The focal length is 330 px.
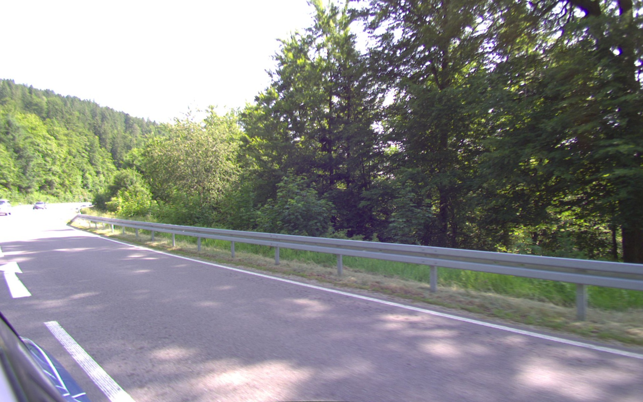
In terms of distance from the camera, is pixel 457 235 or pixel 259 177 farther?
pixel 259 177

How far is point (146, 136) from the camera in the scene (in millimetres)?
37948

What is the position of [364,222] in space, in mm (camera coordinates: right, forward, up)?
(3081, 21286, -1416)

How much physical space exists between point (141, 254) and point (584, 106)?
16.2 m

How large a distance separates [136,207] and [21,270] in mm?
18683

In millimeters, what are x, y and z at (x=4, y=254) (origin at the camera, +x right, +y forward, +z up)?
(-9846, 10547, -1687)

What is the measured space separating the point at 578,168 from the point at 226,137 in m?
37.3

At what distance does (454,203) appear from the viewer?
1996 cm

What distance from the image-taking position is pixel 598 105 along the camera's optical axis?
11.2 meters

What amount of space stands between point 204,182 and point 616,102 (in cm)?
3576

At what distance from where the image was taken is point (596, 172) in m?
12.0

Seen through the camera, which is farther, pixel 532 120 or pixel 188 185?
pixel 188 185

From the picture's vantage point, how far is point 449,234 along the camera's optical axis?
19.6 m

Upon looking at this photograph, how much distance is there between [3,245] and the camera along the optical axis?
13.1 m

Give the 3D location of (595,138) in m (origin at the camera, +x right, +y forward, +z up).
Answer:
(8.85, 10.60, 1.90)

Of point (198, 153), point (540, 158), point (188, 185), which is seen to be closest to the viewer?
point (540, 158)

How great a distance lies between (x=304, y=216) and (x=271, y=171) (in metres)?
14.3

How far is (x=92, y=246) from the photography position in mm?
12713

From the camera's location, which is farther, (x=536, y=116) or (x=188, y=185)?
(x=188, y=185)

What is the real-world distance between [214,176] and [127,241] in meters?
29.0

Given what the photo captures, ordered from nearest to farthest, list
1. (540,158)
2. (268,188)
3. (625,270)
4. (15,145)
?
(625,270) → (540,158) → (268,188) → (15,145)

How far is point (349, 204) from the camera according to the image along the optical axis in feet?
71.8

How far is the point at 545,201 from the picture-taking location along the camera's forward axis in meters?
13.2
